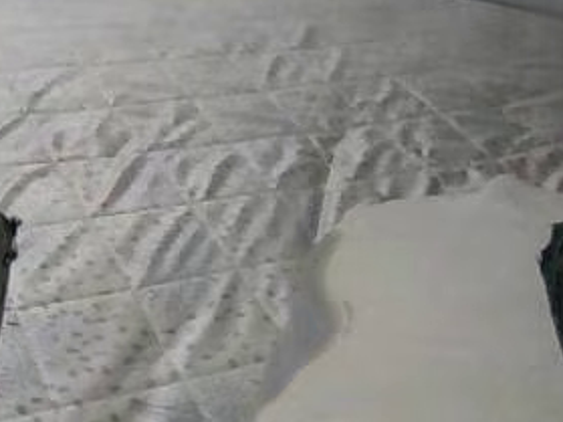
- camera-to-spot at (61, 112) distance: 0.867 meters
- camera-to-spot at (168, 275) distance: 0.692 meters
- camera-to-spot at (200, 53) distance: 1.032 meters
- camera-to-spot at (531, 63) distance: 1.154 meters
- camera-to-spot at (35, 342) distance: 0.605 meters
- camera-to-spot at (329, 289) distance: 0.542 meters
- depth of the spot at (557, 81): 1.116 meters
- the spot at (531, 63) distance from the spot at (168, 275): 0.681 meters
